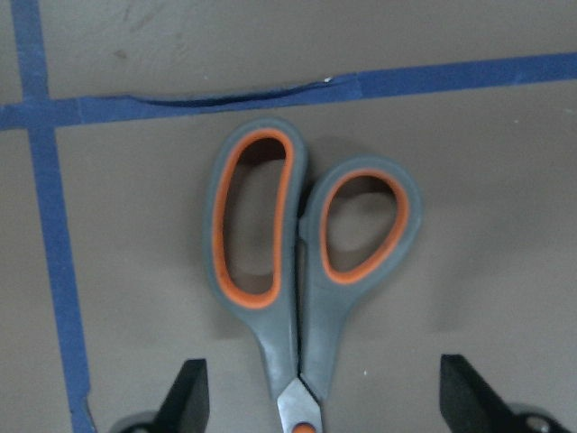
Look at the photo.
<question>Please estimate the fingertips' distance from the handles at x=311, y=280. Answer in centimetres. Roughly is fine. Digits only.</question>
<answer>4</answer>
